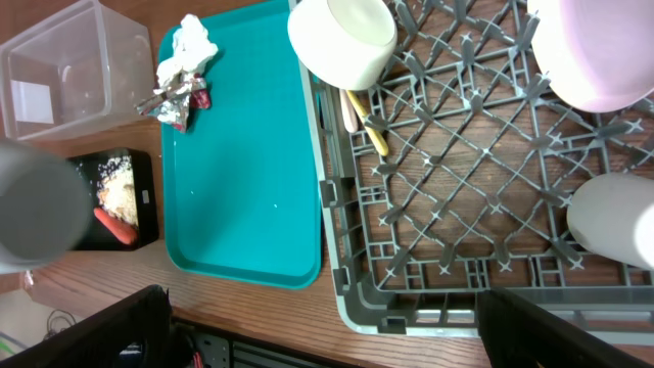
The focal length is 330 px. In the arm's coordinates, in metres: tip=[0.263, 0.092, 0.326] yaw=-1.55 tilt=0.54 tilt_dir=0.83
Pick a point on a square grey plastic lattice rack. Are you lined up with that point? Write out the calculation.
Square grey plastic lattice rack: pixel (444, 213)
Going straight down, the gripper lands at: (435, 195)
Error right in the picture ≈ 0.011 m
Error up in the picture ≈ -0.020 m
Picture right, in the arm's axes = (cos(yaw), sin(yaw)) = (cos(-1.55), sin(-1.55)) = (0.021, -1.000)
Picture up, in the arm's axes = (-sin(yaw), cos(yaw)) = (1.000, 0.021)
Move = error right × picture right + error up × picture up = 0.011 × (0.021, -1.000) + (-0.020) × (1.000, 0.021) = (-0.020, -0.011) m
New position = tip + move = (0.263, 0.092) + (-0.020, -0.011) = (0.243, 0.081) m
Length of the move = √((-0.020)² + (-0.011)²) = 0.023 m
Lined up (within 0.02 m)? 0.023 ≥ 0.02, so no
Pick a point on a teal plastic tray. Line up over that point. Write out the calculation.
Teal plastic tray: pixel (241, 202)
Going straight down, the gripper lands at: (435, 195)
Error right in the picture ≈ -0.291 m
Error up in the picture ≈ -0.027 m
Picture right, in the arm's axes = (cos(yaw), sin(yaw)) = (cos(-1.55), sin(-1.55)) = (0.021, -1.000)
Picture up, in the arm's axes = (-sin(yaw), cos(yaw)) = (1.000, 0.021)
Move = error right × picture right + error up × picture up = -0.291 × (0.021, -1.000) + (-0.027) × (1.000, 0.021) = (-0.033, 0.290) m
New position = tip + move = (0.263, 0.092) + (-0.033, 0.290) = (0.230, 0.382) m
Length of the move = √((-0.033)² + 0.290²) = 0.292 m
Lined up before the move (within 0.02 m)? 0.292 ≥ 0.02, so no
